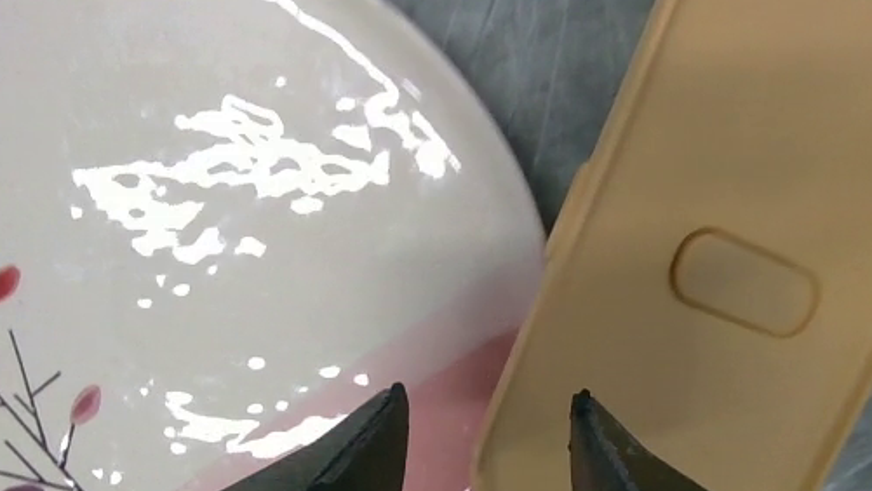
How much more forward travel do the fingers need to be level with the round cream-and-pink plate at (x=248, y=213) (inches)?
2.0
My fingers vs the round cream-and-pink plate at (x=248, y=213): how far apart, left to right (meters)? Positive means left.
0.062
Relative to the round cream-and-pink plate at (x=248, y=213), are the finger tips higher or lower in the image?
lower
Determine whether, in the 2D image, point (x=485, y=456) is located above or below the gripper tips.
below
